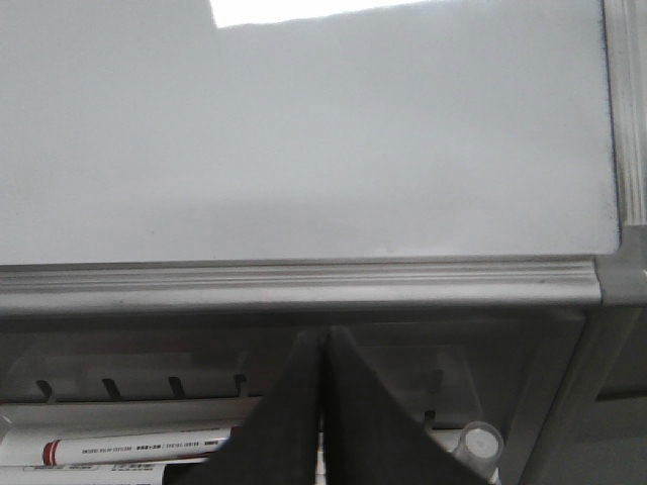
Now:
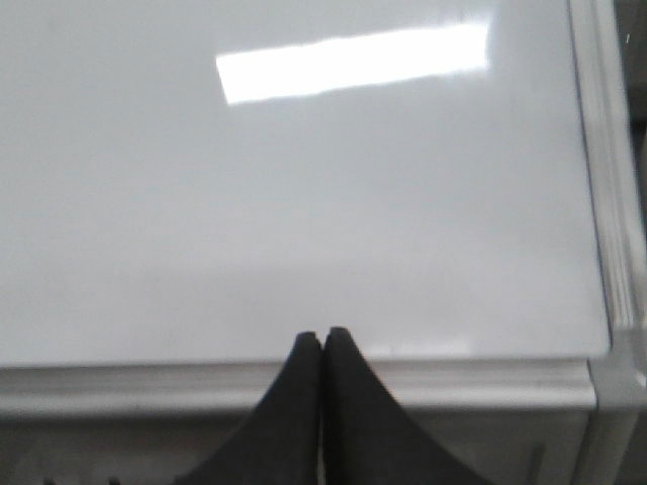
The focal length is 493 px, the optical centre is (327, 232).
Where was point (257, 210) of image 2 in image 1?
[243, 98]
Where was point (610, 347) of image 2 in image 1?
[618, 246]
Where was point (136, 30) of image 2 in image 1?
out of view
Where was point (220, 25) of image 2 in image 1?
out of view
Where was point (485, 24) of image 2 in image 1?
out of view
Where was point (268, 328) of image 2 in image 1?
[257, 227]
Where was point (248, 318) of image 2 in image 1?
[236, 216]
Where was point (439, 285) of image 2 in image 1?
[441, 182]
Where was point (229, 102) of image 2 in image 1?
out of view
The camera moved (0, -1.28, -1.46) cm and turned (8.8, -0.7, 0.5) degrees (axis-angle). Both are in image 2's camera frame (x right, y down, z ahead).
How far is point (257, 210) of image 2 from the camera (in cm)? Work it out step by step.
Match in image 1: (243, 98)
Lens distortion: small
With the camera's turn undone = (243, 98) rotated by (-8.8, 0.7, -0.5) degrees = (251, 178)
Parallax in y = 178 - 210 = -32 px
Pixels from centre = 178 - 232 = -54 px
Depth = (focal length · move down - pixels from centre · move ahead) / parallax = (493 · (-1.28) - (-54) · (-1.46)) / (-32) = (-631.04 - 78.84) / (-32) = -709.88 / (-32) = 22.2 cm
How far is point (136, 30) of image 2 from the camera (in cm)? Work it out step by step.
Match in image 1: out of view, so can't triangulate
Depth ≈ 23.9 cm
